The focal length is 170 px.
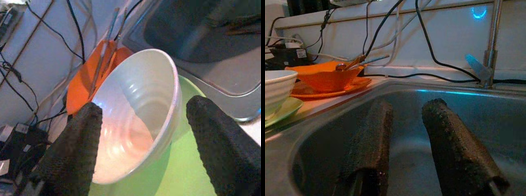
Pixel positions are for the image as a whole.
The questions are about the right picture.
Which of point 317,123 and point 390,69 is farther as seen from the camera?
point 390,69

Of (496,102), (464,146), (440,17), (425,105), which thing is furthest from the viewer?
(440,17)

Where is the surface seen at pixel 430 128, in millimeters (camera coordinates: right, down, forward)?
(19, 18, 89)

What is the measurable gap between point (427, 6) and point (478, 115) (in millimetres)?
321

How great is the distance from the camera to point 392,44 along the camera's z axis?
0.539m

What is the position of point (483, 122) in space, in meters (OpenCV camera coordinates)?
(0.210, 0.062, 0.389)

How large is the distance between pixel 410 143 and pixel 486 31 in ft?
1.161

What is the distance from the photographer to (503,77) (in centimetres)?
42.7

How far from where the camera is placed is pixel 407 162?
1.387ft

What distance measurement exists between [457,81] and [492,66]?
0.097 meters

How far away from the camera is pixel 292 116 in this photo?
11.27 inches

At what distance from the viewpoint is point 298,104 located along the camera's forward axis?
0.295m

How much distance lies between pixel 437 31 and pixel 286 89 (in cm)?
39.7

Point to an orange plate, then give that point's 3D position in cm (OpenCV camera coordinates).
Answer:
(326, 94), at (-16.5, -0.3, 38.8)

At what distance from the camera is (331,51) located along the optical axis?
66.3 centimetres

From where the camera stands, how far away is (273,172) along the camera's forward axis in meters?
0.160

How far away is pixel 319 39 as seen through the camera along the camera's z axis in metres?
0.687

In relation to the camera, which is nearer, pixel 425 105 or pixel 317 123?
pixel 425 105
